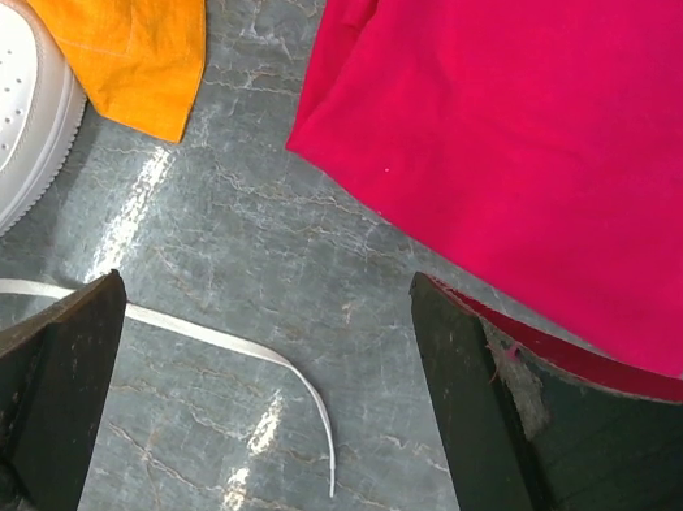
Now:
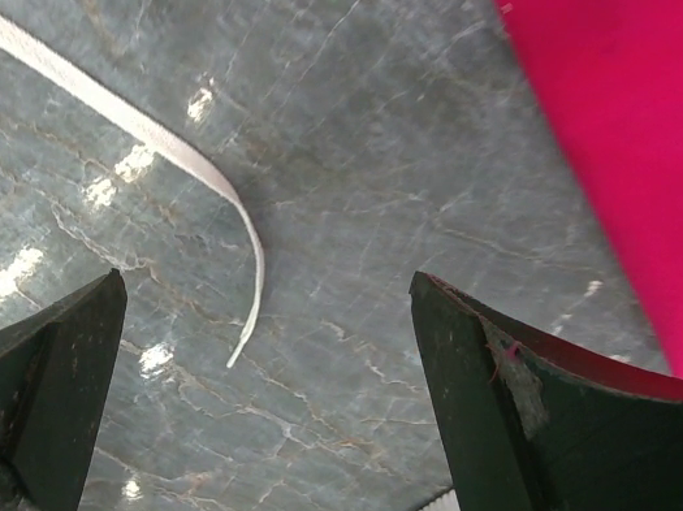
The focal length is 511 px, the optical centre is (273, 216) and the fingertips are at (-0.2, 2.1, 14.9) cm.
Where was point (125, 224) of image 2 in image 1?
[233, 405]
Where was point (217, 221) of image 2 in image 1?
[285, 384]
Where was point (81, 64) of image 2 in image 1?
[188, 318]
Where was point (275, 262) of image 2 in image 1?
[329, 400]
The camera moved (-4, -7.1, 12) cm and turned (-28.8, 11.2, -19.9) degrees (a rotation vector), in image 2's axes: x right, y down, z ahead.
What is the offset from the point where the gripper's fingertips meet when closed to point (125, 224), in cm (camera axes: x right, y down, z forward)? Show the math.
In image 1: (233, 405)
Lens distortion: small
Without the rotation = (233, 405) rotated by (28.8, -11.2, 19.9) degrees = (116, 103)
Disparity in y = 103 - 224 = -121 px
Pixels from centre = 103 - 216 = -113 px
Depth = (focal length · move down - pixels from centre · move ahead) / disparity = (511 · (-7.1) - (-113) · 12) / (-121) = (-3628.1 - (-1356)) / (-121) = -2272.1 / (-121) = 18.8 cm
Right of the camera = (x - centre x) · depth / focal length = (125 - 273) · 18.8 / 511 = -5.4 cm
Down from the camera = (y - centre y) · depth / focal length = (224 - 216) · 18.8 / 511 = 0.3 cm
From the fingertips = (right, down, depth) - fingertips = (-5.4, 0.3, 18.8) - (-0.2, 2.1, 14.9) = (-5.2, -1.8, 3.9) cm
Between the fingers? no
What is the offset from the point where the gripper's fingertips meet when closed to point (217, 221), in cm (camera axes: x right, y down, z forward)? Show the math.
In image 1: (285, 384)
Lens distortion: small
Without the rotation = (285, 384) rotated by (28.8, -11.2, 19.9) degrees = (173, 102)
Disparity in y = 102 - 221 = -119 px
Pixels from centre = 102 - 216 = -114 px
Depth = (focal length · move down - pixels from centre · move ahead) / disparity = (511 · (-7.1) - (-114) · 12) / (-119) = (-3628.1 - (-1368)) / (-119) = -2260.1 / (-119) = 19.0 cm
Right of the camera = (x - centre x) · depth / focal length = (217 - 273) · 19.0 / 511 = -2.1 cm
Down from the camera = (y - centre y) · depth / focal length = (221 - 216) · 19.0 / 511 = 0.2 cm
From the fingertips = (right, down, depth) - fingertips = (-2.1, 0.2, 19.0) - (-0.2, 2.1, 14.9) = (-1.9, -1.9, 4.1) cm
Between the fingers? no
